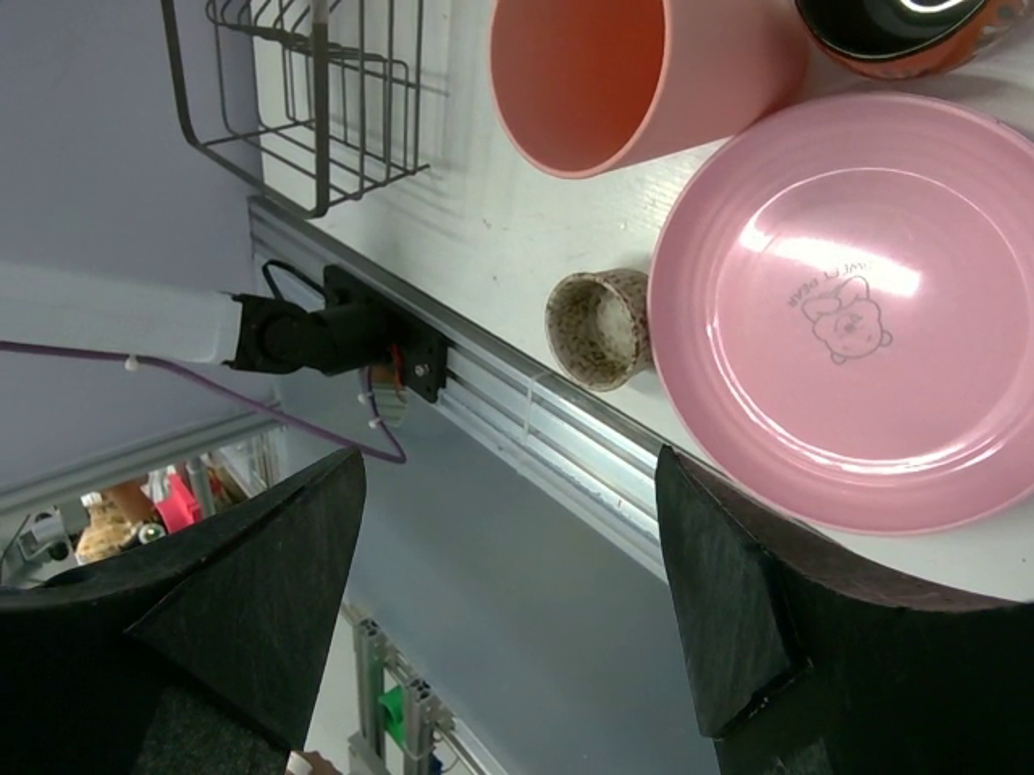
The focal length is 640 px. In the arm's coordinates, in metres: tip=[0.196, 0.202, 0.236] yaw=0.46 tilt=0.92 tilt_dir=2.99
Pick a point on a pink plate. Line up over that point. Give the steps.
Pink plate: pixel (842, 281)
Where the gripper would land: (878, 293)
Gap right in the picture: about -0.017 m
Gap up in the picture: about 0.003 m
Picture right, in the arm's axes = (cos(yaw), sin(yaw)) = (cos(0.46), sin(0.46)) = (0.896, 0.444)
Picture up, in the arm's axes = (-sin(yaw), cos(yaw)) = (-0.444, 0.896)
Move = gap right * picture right + gap up * picture up = -0.017 * (0.896, 0.444) + 0.003 * (-0.444, 0.896) = (-0.017, -0.005) m
Target = tip + move = (0.196, 0.202) + (-0.017, -0.005) = (0.179, 0.197) m
Length of the move = sqrt((-0.017)^2 + (-0.005)^2) = 0.018 m
Lined up before the move (within 0.02 m)? 0.018 < 0.02, so yes
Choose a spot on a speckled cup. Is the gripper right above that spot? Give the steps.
Speckled cup: pixel (598, 330)
Where the gripper would land: (878, 293)
Gap right in the picture: about -0.162 m
Gap up in the picture: about -0.055 m
Picture right, in the arm's axes = (cos(yaw), sin(yaw)) = (cos(0.46), sin(0.46)) = (0.896, 0.444)
Picture up, in the arm's axes = (-sin(yaw), cos(yaw)) = (-0.444, 0.896)
Move = gap right * picture right + gap up * picture up = -0.162 * (0.896, 0.444) + (-0.055) * (-0.444, 0.896) = (-0.121, -0.121) m
Target = tip + move = (0.196, 0.202) + (-0.121, -0.121) = (0.075, 0.081) m
Length of the move = sqrt((-0.121)^2 + (-0.121)^2) = 0.171 m
Lined up (within 0.02 m)? 0.171 >= 0.02, so no
